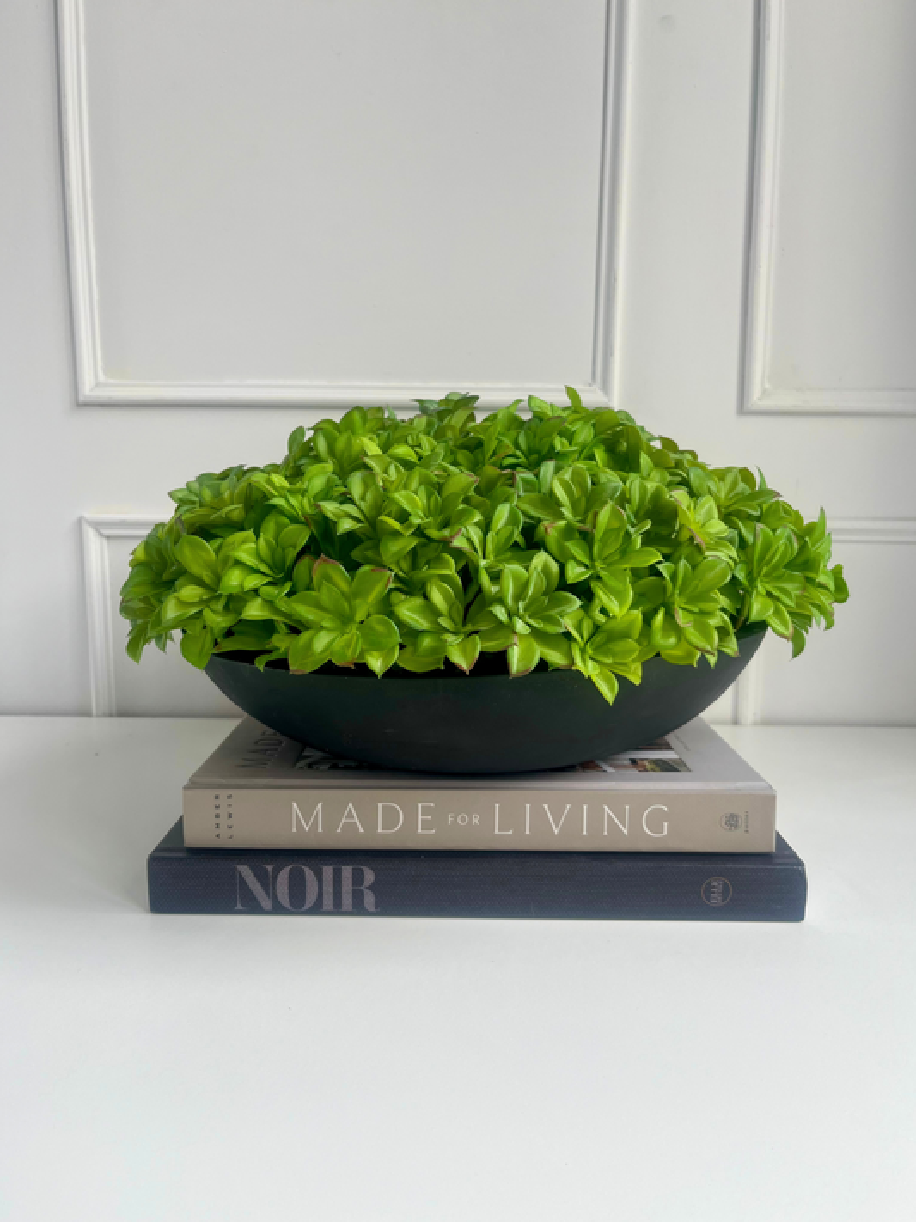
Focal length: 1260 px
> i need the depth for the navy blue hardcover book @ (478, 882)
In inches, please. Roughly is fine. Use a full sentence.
In this image, the depth of the navy blue hardcover book @ (478, 882) is roughly 23 in.
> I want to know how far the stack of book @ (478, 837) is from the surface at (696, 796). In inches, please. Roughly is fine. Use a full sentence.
The Euclidean distance from the stack of book @ (478, 837) to the surface at (696, 796) measures 4 in.
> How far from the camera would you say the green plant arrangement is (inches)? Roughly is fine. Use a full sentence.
The green plant arrangement is at a depth of 21 in.
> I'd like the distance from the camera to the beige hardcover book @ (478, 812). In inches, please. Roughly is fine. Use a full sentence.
The image puts the beige hardcover book @ (478, 812) at a depth of 23 in.
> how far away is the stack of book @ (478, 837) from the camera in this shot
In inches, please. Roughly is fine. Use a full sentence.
From the lens, the stack of book @ (478, 837) is about 23 in away.
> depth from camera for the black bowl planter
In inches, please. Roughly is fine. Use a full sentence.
The distance from the camera to the black bowl planter is 22 in.
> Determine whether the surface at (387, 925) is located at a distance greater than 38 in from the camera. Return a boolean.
False
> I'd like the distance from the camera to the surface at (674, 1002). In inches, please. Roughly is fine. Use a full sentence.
In camera coordinates, the surface at (674, 1002) has a depth of 21 in.
